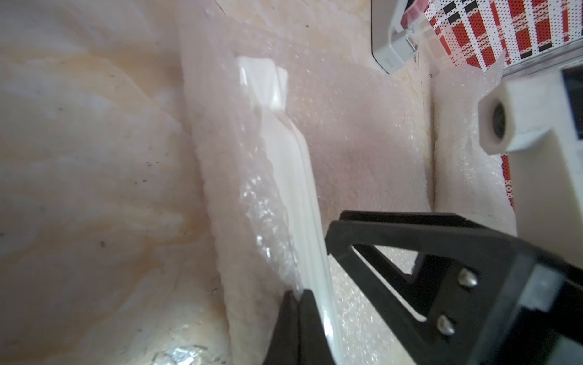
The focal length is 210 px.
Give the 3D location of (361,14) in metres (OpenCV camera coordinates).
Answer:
(0.093, -0.208, 0.278)

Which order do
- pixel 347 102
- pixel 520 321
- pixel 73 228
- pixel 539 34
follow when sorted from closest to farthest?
pixel 520 321 < pixel 73 228 < pixel 347 102 < pixel 539 34

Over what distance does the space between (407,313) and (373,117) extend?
0.735 feet

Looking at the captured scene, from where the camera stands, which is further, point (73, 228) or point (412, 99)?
point (412, 99)

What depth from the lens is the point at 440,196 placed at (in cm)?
34.2

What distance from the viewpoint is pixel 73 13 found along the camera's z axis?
104 mm

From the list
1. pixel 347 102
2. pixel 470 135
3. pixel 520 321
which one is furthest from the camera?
pixel 470 135

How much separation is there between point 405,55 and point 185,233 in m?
0.33

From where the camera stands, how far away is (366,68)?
0.27 metres

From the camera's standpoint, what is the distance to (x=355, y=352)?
0.660 feet

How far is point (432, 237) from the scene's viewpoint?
0.302 feet

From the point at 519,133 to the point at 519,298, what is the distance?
0.220 feet

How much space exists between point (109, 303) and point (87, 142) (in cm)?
7.2

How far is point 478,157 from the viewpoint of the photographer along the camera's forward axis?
0.32 metres

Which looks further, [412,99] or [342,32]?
[412,99]

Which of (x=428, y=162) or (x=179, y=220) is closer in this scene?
(x=179, y=220)

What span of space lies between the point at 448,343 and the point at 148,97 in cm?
18.2

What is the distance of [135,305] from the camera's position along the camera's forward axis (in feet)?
0.35

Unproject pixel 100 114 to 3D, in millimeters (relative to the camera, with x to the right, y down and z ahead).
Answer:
(-94, -31, 107)

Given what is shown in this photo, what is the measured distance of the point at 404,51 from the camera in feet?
0.91

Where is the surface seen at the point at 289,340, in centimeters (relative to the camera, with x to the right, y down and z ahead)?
(0.0, 4.6, 6.6)

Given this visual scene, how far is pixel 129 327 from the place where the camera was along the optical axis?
106 mm

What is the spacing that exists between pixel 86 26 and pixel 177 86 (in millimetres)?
43
